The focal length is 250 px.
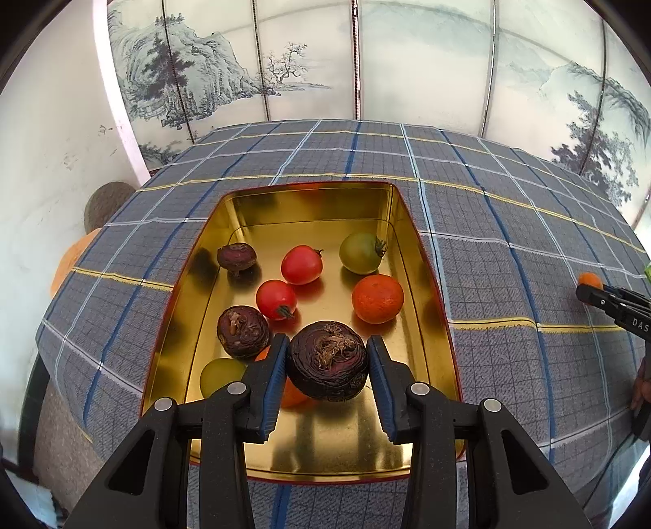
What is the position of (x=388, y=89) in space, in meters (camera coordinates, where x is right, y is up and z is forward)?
(0.220, 0.657, 0.684)

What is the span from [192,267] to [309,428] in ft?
0.475

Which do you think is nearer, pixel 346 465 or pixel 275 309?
pixel 346 465

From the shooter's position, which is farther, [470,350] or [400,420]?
[470,350]

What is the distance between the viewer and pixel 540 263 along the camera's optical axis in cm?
21.2

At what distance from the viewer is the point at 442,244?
23.6 cm

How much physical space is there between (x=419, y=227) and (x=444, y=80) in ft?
2.560

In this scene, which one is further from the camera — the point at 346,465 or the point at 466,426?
the point at 346,465

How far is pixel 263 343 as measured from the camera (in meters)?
0.165

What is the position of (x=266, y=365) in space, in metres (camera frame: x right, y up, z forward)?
(-0.022, -0.034, 0.087)

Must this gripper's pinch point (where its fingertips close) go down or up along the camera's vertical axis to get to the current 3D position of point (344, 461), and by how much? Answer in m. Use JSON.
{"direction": "down", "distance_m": 0.079}

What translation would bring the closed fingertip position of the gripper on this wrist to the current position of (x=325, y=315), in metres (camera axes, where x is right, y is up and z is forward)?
(0.000, 0.004, 0.060)

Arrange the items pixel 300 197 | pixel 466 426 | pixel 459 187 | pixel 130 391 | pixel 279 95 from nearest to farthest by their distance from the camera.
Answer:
pixel 466 426 → pixel 130 391 → pixel 300 197 → pixel 459 187 → pixel 279 95

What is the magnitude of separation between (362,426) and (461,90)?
39.34 inches

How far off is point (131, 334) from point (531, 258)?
435 mm

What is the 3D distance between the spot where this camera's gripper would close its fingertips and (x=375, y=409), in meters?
0.062

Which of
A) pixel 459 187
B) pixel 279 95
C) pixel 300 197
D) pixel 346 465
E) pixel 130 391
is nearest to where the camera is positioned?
pixel 346 465

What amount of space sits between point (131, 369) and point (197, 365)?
0.075 m

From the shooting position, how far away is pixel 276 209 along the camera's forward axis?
0.247 meters

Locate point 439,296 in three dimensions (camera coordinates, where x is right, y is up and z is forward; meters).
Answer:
(0.067, -0.012, 0.138)

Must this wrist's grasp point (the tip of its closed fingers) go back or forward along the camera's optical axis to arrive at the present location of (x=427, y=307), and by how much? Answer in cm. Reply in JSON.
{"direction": "forward", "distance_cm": 2.7}

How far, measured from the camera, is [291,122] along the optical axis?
0.551 meters

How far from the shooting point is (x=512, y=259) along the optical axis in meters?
0.217

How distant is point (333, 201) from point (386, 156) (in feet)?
0.677

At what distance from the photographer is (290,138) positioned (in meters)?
0.459

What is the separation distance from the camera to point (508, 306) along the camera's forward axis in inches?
7.14

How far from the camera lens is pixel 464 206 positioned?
0.280 metres
